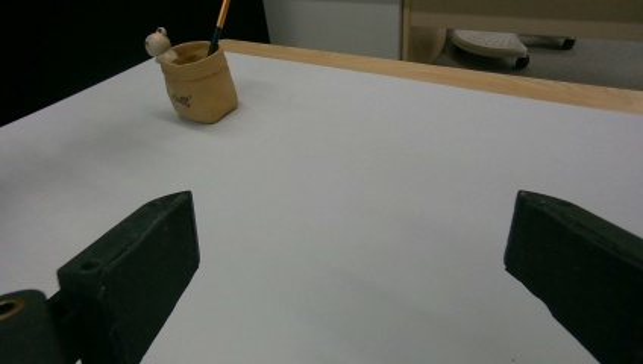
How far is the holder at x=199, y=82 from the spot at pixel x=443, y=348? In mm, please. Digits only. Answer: 343
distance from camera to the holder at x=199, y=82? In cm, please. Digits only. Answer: 36.8
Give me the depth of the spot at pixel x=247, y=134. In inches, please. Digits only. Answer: 14.7
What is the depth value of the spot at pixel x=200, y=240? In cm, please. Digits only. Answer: 25.9
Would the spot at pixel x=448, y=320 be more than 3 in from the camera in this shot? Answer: yes
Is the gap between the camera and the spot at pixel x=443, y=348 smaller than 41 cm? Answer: yes
